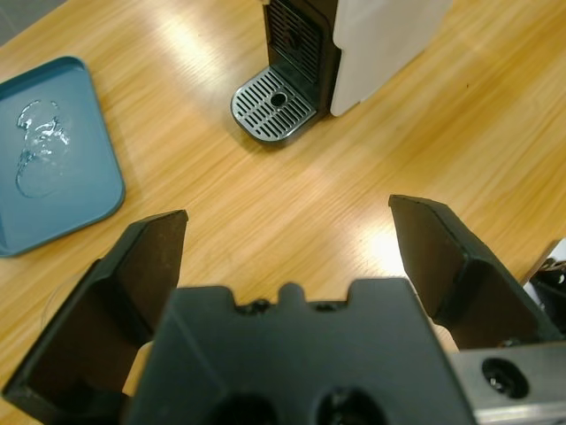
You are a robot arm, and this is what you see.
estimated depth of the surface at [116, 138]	317 millimetres
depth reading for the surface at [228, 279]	277 millimetres
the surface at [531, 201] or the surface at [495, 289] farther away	the surface at [531, 201]
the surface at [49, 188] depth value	301 millimetres
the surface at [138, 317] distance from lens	80 millimetres
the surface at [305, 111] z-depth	295 millimetres
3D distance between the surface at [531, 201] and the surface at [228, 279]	354 millimetres
